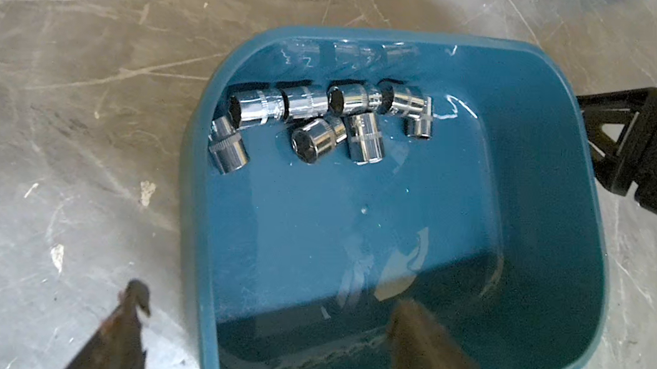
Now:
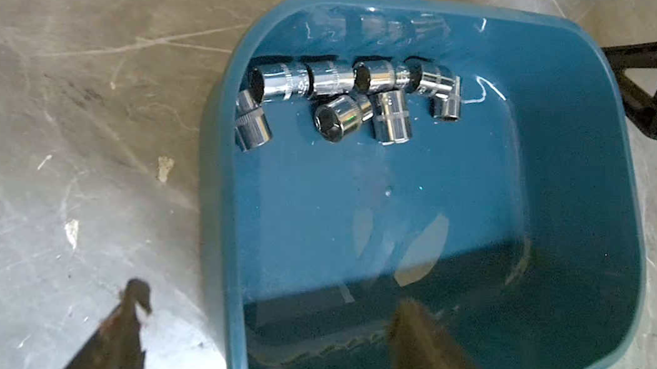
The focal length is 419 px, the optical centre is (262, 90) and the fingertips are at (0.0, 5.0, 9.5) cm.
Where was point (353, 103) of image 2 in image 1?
[327, 126]
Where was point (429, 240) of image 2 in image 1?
[405, 255]
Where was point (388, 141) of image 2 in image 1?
[362, 161]
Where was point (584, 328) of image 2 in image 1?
[553, 337]
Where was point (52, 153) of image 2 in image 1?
[39, 181]
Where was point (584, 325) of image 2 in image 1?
[553, 334]
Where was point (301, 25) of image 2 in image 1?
[277, 53]
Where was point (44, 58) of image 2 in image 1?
[30, 91]
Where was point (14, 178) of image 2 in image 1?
[2, 206]
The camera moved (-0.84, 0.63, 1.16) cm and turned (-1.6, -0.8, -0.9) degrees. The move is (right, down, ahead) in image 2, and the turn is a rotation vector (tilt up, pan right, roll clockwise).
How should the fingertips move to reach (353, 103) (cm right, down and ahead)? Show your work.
In image 1: (327, 126)
Lens distortion: small
Corrected for the turn = (327, 126) rotated by (1.6, 0.8, 0.9) degrees = (332, 115)
Disparity in x = 332 - 353 = -21 px
Pixels from centre = 332 - 262 = 70 px
Depth = (focal length * move right - pixels from centre * move ahead) / disparity = (419 * (-0.84) - 70 * 1.16) / (-21) = (-351.96 - 81.2) / (-21) = -433.16 / (-21) = 20.6 cm
Right of the camera = (x - centre x) * depth / focal length = (353 - 262) * 20.6 / 419 = 4.5 cm
Down from the camera = (y - centre y) * depth / focal length = (103 - 90) * 20.6 / 419 = 0.6 cm
Offset = (right, down, depth) - fingertips = (4.5, 0.6, 20.6) - (0.0, 5.0, 9.5) = (4.5, -4.4, 11.1) cm
Would the fingertips close on that exact spot? no
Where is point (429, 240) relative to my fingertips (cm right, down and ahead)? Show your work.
In image 1: (405, 255)
Lens distortion: small
Corrected for the turn = (405, 255) rotated by (1.6, 0.8, 0.9) degrees = (407, 245)
Disparity in x = 407 - 429 = -22 px
Pixels from centre = 407 - 262 = 145 px
Depth = (focal length * move right - pixels from centre * move ahead) / disparity = (419 * (-0.84) - 145 * 1.16) / (-22) = (-351.96 - 168.2) / (-22) = -520.16 / (-22) = 23.6 cm
Right of the camera: about 9.4 cm
Down from the camera: about 7.9 cm
Offset = (right, down, depth) - fingertips = (9.4, 7.9, 23.6) - (0.0, 5.0, 9.5) = (9.4, 2.9, 14.1) cm
Would the fingertips close on that exact spot? no
